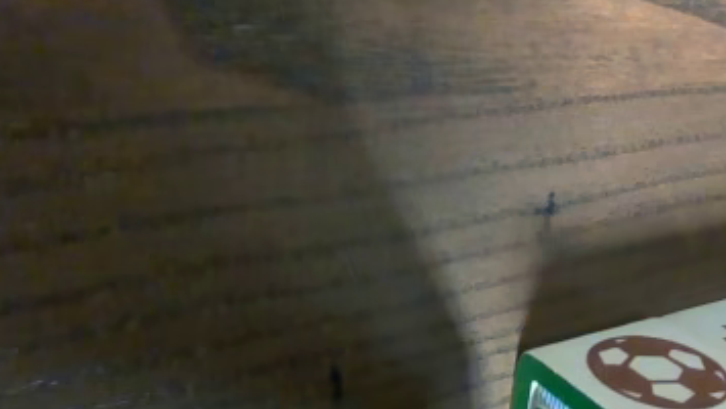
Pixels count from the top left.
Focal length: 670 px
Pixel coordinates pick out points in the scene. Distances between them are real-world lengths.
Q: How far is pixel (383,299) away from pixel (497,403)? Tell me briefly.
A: Estimated: 1.2 inches.
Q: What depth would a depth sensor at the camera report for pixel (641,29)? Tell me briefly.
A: Roughly 3.7 inches.
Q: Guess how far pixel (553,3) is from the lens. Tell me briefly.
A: 3.4 inches, roughly.
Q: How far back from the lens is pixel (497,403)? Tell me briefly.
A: Roughly 4.0 inches.
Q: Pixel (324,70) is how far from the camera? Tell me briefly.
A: About 3.0 inches from the camera.
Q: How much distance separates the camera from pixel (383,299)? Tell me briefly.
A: Approximately 3.4 inches.
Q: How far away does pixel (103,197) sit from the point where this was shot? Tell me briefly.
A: Roughly 2.8 inches from the viewpoint.
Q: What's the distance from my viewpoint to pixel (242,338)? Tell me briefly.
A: Somewhere near 3.2 inches.
